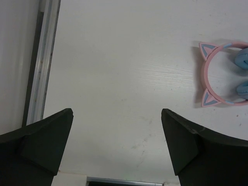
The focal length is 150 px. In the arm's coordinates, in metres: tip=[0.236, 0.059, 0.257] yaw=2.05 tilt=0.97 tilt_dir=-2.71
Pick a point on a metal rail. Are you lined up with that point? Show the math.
Metal rail: at (43, 58)
Going straight down, the gripper lands at: (117, 108)
Error right in the picture ≈ -0.199 m
Error up in the picture ≈ 0.137 m
Picture right, in the arm's axes = (cos(yaw), sin(yaw)) = (cos(2.05), sin(2.05)) = (-0.461, 0.887)
Picture up, in the arm's axes = (-sin(yaw), cos(yaw)) = (-0.887, -0.461)
Move = error right * picture right + error up * picture up = -0.199 * (-0.461, 0.887) + 0.137 * (-0.887, -0.461) = (-0.030, -0.240) m
Target = tip + move = (0.236, 0.059) + (-0.030, -0.240) = (0.206, -0.181) m
Distance to move = sqrt((-0.030)^2 + (-0.240)^2) = 0.242 m
Lined up (within 0.02 m)? 0.242 >= 0.02, so no
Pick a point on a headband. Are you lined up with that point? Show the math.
Headband: at (205, 73)
Going straight down, the gripper lands at: (117, 108)
Error right in the picture ≈ 0.235 m
Error up in the picture ≈ 0.088 m
Picture right, in the arm's axes = (cos(yaw), sin(yaw)) = (cos(2.05), sin(2.05)) = (-0.461, 0.887)
Picture up, in the arm's axes = (-sin(yaw), cos(yaw)) = (-0.887, -0.461)
Move = error right * picture right + error up * picture up = 0.235 * (-0.461, 0.887) + 0.088 * (-0.887, -0.461) = (-0.186, 0.168) m
Target = tip + move = (0.236, 0.059) + (-0.186, 0.168) = (0.050, 0.227) m
Distance to move = sqrt((-0.186)^2 + 0.168^2) = 0.251 m
Lined up (within 0.02 m)? 0.251 >= 0.02, so no
